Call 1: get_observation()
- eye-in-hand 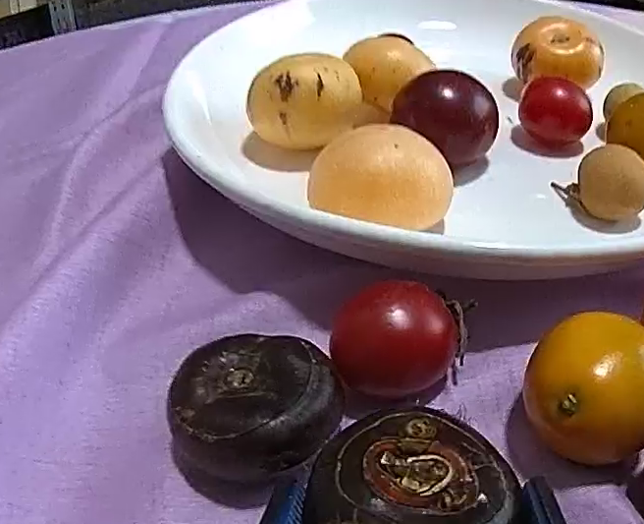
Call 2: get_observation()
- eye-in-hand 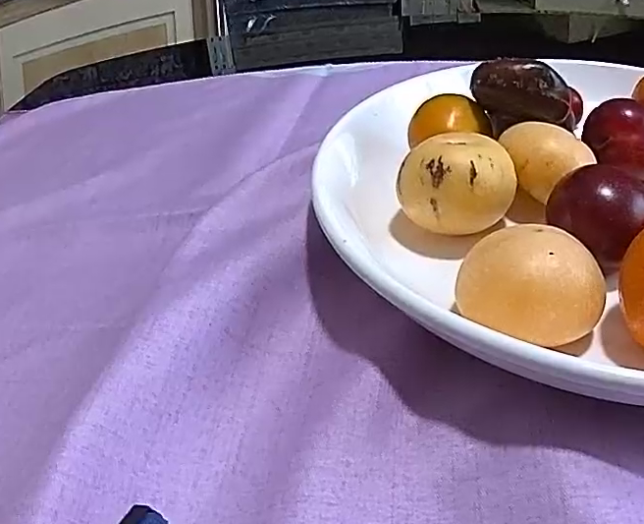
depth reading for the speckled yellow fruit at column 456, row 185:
21.1 centimetres.
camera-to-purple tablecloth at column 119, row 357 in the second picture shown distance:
18.8 centimetres.
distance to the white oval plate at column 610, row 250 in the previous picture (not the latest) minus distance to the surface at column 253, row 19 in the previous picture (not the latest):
-15.3 centimetres.
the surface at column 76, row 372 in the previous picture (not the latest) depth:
17.3 centimetres.
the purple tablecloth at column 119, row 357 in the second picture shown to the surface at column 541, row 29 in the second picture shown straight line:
134.4 centimetres.
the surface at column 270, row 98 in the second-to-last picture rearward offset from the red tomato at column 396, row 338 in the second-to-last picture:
7.5 centimetres.
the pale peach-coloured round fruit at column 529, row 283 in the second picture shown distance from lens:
16.7 centimetres.
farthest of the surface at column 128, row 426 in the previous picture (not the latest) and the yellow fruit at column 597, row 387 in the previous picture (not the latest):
The surface at column 128, row 426 in the previous picture (not the latest).
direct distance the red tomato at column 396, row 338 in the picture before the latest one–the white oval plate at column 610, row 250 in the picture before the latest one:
6.5 centimetres.
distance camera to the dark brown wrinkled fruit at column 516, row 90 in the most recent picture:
24.1 centimetres.
